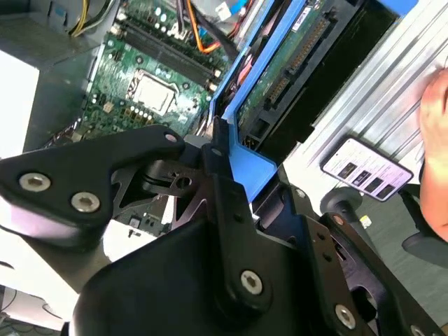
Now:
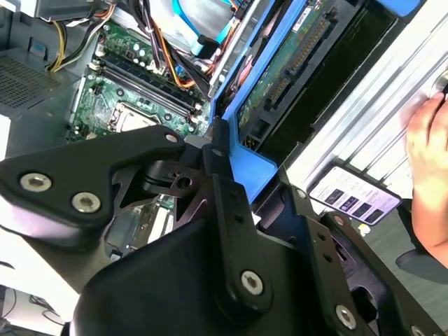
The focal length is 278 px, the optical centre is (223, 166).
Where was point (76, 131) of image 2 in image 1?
[94, 100]
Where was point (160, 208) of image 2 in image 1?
hidden
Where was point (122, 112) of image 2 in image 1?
[141, 80]
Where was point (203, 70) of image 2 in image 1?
[226, 33]
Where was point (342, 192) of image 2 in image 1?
[355, 166]
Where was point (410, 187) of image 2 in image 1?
[421, 162]
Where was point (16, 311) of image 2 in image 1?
[16, 304]
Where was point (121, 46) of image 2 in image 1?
[142, 11]
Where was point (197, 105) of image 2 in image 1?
[217, 72]
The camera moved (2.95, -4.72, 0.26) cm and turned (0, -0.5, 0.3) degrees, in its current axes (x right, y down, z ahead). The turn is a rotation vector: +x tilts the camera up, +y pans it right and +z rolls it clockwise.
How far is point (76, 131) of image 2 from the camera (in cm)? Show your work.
In image 1: (94, 100)
Lens distortion: small
With the camera's turn undone = (94, 100) rotated by (0, 0.5, -0.3) degrees = (97, 101)
Parallax in y = 101 − 131 = -30 px
Pixels from centre = 101 − 166 = -65 px
Depth = (focal length × move down − pixels from centre × move ahead) ÷ parallax = (278 × (-4.72) − (-65) × 0.26) ÷ (-30) = (-1312.16 − (-16.9)) ÷ (-30) = -1295.26 ÷ (-30) = 43.2 cm
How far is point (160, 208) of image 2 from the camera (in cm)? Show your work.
In image 1: hidden, so can't triangulate
Depth ≈ 50.6 cm
